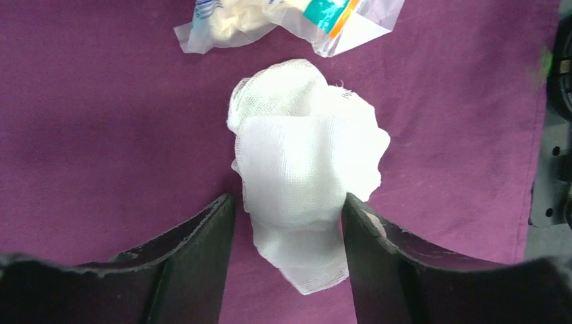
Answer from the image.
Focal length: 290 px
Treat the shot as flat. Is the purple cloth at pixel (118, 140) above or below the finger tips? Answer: The purple cloth at pixel (118, 140) appears above the finger tips in the shot.
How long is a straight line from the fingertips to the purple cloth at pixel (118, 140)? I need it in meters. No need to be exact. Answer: The Euclidean distance from the gripper fingertips to the purple cloth at pixel (118, 140) is 0.08 m.
